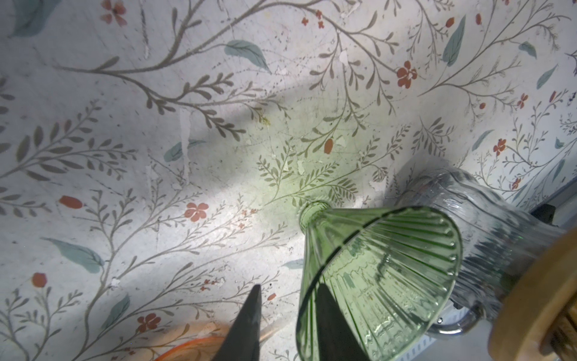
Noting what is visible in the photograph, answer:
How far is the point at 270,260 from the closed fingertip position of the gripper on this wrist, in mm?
75

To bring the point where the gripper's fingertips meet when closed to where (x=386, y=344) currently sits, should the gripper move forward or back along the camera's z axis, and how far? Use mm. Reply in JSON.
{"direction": "forward", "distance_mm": 26}

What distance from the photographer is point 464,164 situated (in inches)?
8.37

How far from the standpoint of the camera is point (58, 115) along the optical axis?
98 millimetres

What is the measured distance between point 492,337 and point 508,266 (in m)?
0.039

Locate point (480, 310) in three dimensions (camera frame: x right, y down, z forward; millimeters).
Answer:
(121, 76, 127)

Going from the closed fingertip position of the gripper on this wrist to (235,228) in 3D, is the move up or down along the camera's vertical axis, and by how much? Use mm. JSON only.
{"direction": "up", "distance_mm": 18}

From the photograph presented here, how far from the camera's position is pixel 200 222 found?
137 millimetres

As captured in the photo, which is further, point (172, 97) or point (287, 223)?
point (287, 223)

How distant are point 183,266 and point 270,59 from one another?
141mm

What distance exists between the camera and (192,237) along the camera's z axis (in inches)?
5.45

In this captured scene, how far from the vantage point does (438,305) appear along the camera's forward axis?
0.385ft

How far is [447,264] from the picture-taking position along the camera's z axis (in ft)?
0.369

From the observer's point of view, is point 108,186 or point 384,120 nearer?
point 108,186

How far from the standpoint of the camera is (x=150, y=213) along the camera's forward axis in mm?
125

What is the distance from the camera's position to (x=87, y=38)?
0.304 ft

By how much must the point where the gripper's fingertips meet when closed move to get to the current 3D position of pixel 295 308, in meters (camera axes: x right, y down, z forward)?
(0.008, 0.064, 0.100)

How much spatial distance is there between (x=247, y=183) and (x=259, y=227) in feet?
0.113

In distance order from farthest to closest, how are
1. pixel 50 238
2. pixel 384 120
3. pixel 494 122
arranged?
pixel 494 122, pixel 384 120, pixel 50 238

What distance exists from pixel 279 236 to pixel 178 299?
3.33 inches

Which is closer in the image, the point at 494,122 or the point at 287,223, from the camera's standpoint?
the point at 287,223

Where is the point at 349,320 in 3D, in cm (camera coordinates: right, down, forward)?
(3.9, 8.4, 13.0)

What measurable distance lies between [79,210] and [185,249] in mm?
61

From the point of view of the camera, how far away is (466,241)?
146 mm

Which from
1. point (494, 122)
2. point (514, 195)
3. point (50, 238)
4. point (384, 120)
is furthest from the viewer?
point (514, 195)

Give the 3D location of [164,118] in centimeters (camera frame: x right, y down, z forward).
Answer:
(-6.9, -3.2, 11.2)

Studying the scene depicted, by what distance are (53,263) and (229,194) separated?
0.338 feet
